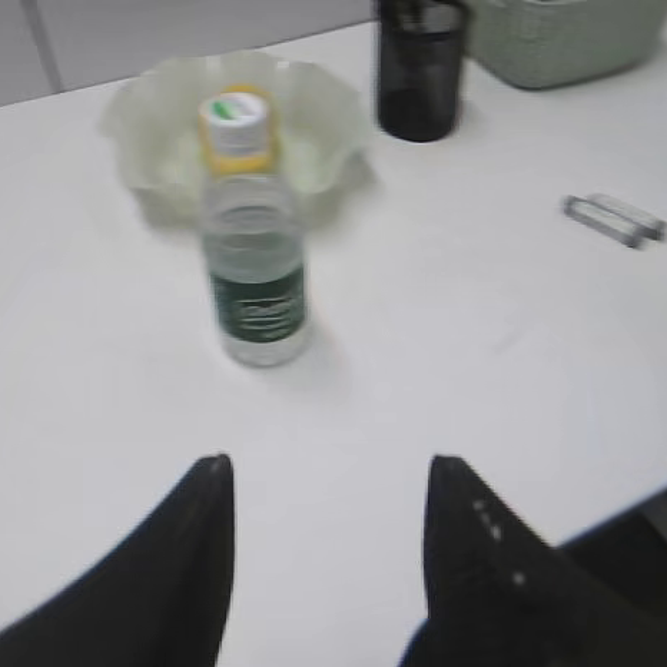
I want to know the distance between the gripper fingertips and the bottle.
About 27.0 cm.
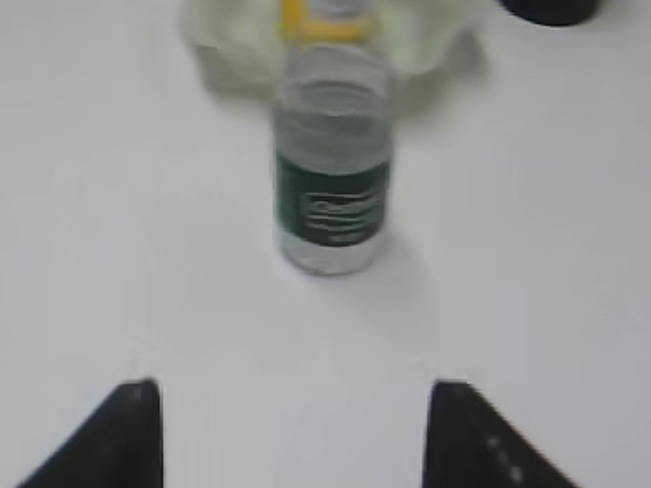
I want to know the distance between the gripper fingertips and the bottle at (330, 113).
About 26.4 cm.
